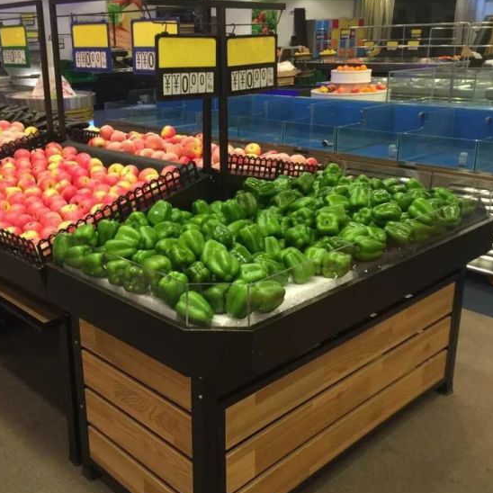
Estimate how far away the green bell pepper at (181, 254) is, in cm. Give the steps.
Edges: (172, 240), (195, 261)
True size: about 10.7 cm
Size in the image = sqrt((195 - 172)^2 + (261 - 240)^2) = 31 px
Focal length: about 640 px
Distance from the camera = focal length * true size / size in the image = 640 * 10.7 / 31 = 220.9 cm
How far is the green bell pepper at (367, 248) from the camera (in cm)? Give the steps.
Edges: (354, 248), (385, 248)
True size: about 11.3 cm
Size in the image = 385 - 354 = 31 px
Distance from the camera = focal length * true size / size in the image = 640 * 11.3 / 31 = 233.3 cm
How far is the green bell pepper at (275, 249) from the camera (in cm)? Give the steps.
Edges: (274, 236), (274, 259)
True size: about 8.5 cm
Size in the image = 259 - 236 = 23 px
Distance from the camera = focal length * true size / size in the image = 640 * 8.5 / 23 = 236.5 cm
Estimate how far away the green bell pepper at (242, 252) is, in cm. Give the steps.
Edges: (234, 242), (249, 262)
True size: about 8.8 cm
Size in the image = sqrt((249 - 234)^2 + (262 - 242)^2) = 25 px
Distance from the camera = focal length * true size / size in the image = 640 * 8.8 / 25 = 225.3 cm
